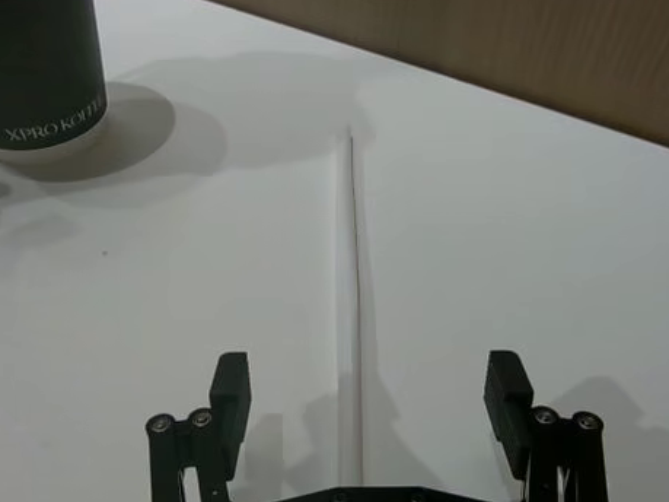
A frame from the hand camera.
Operator: the depth at the white straw at (x=353, y=280)? Tell me briefly.
Robot: It's 24.1 cm away.
Operator: Given pixel (x=407, y=78) and pixel (x=621, y=429), return the one closer to the camera. Tell me briefly.
Robot: Should be pixel (x=621, y=429).
Operator: How far is pixel (x=42, y=92) from where the picture was taken? Tell me briefly.
Robot: About 25.5 cm from the camera.
